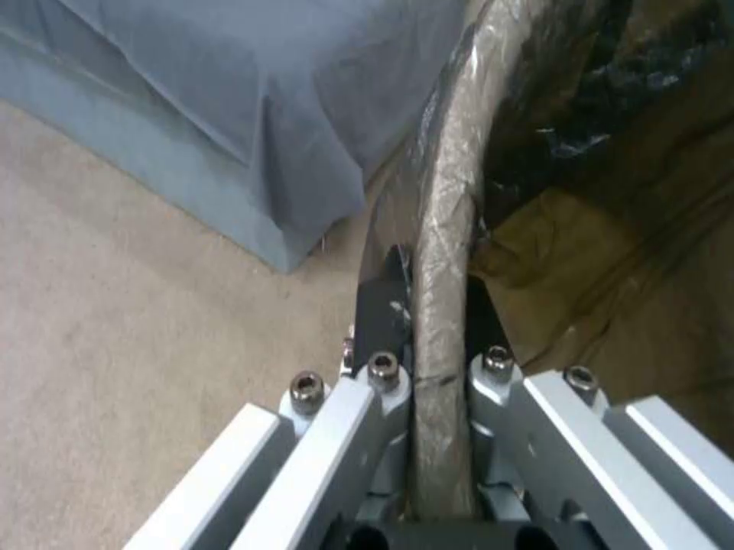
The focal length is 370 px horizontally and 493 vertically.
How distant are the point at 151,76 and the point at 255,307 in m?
0.276

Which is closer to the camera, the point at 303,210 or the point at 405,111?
the point at 303,210

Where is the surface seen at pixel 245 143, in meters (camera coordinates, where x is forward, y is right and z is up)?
(0.461, -0.149, 0.128)

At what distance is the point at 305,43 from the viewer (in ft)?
1.425

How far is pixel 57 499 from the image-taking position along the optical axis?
0.427 m

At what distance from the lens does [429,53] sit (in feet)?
2.240

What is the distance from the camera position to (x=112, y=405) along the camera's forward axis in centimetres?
49.2

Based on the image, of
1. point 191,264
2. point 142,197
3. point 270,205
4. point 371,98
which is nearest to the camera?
point 270,205

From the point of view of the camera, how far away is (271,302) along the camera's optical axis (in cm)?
59.4

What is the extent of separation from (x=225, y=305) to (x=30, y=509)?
28.2 centimetres

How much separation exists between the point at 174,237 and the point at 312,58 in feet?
1.284

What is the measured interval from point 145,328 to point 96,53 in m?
0.316

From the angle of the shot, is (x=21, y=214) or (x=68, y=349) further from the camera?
(x=21, y=214)

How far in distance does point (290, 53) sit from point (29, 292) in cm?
52.4

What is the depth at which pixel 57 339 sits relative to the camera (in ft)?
1.788

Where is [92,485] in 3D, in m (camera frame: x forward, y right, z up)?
(0.436, -0.320, -0.178)

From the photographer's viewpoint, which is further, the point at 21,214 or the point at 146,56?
the point at 21,214

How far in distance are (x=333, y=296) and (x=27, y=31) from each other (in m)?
0.615

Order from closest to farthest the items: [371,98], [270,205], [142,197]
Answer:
1. [270,205]
2. [371,98]
3. [142,197]

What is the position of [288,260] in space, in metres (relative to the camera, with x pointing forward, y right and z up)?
(0.601, -0.124, 0.026)

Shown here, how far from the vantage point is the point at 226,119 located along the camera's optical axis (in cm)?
45.9

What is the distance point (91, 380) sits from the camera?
51.0 centimetres

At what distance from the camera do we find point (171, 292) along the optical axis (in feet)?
1.971
